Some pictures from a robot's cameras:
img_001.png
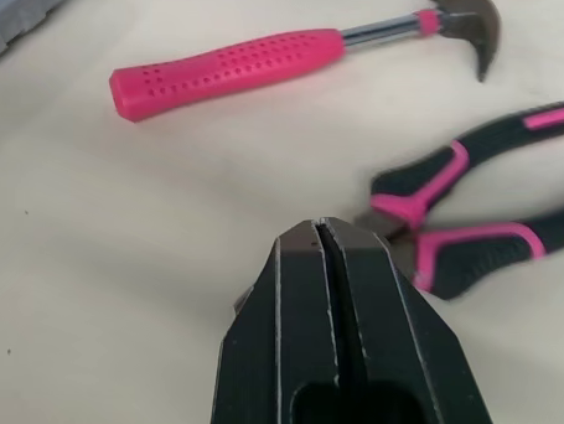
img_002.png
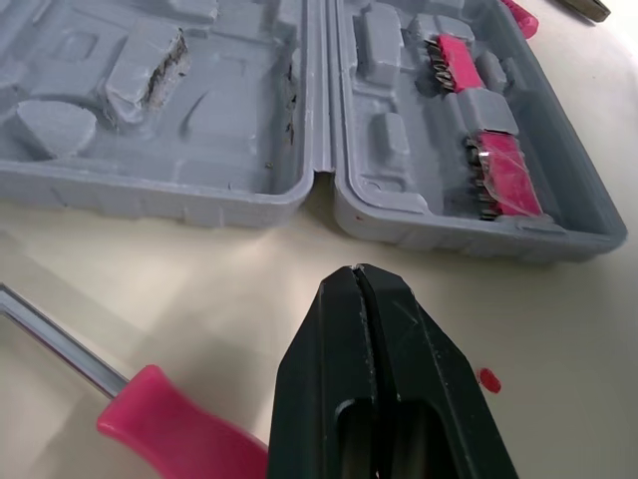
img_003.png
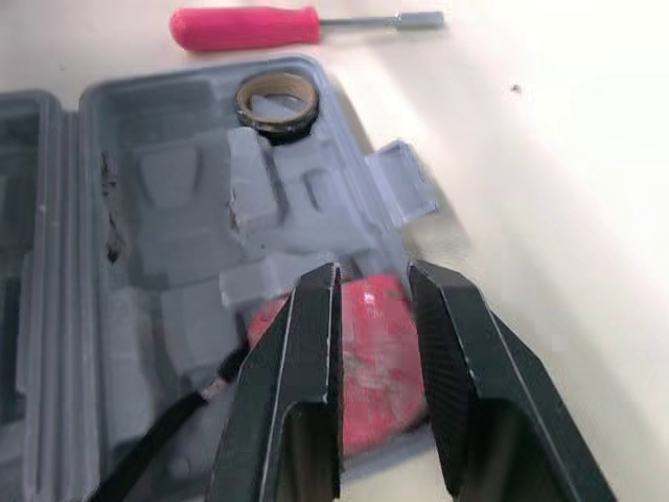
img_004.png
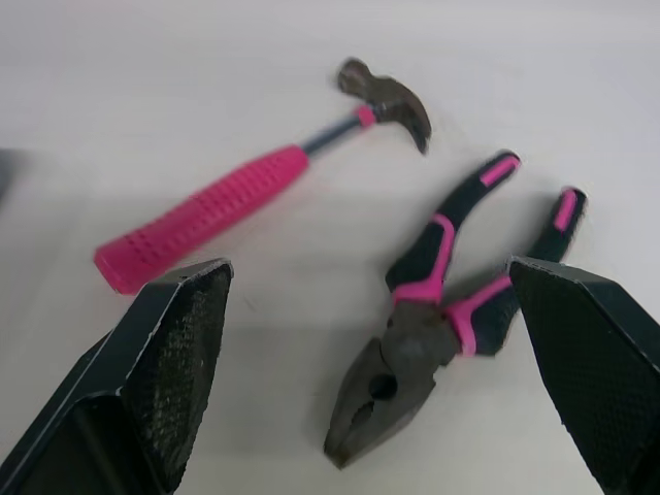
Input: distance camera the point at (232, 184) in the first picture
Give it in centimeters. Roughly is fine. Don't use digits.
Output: Eighteen centimetres.
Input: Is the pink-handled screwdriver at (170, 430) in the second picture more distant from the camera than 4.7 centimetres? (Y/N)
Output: Y.
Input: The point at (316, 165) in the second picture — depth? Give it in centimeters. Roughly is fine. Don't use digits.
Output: Fourteen centimetres.
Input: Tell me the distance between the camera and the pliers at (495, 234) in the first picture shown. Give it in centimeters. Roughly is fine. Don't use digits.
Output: Fifteen centimetres.
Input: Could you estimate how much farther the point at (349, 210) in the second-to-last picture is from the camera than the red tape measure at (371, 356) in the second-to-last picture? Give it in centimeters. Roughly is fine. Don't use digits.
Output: Four centimetres.
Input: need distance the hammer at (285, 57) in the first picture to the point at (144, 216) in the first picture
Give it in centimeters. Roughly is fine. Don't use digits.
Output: Eight centimetres.
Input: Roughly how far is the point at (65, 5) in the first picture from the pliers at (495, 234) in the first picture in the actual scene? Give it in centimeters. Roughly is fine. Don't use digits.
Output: Twenty-two centimetres.
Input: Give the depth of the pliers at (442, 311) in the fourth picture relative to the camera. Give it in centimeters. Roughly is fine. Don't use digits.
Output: Fifteen centimetres.
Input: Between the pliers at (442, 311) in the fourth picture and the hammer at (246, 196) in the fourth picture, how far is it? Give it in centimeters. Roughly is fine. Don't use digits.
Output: Nine centimetres.
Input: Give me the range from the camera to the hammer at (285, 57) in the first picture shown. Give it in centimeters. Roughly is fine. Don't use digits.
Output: Twenty centimetres.
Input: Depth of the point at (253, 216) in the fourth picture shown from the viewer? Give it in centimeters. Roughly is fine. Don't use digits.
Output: Eighteen centimetres.
